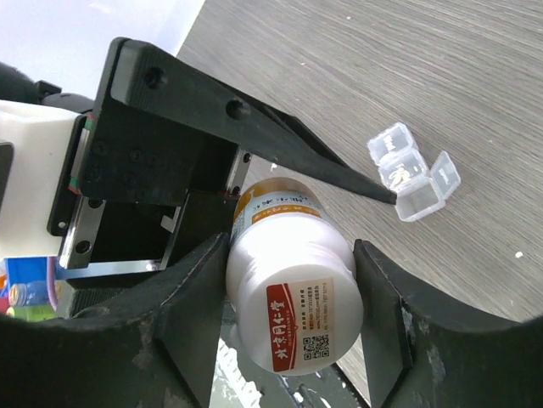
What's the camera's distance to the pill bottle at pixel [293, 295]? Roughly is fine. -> It's 11 cm away.
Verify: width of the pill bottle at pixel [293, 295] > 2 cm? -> Yes.
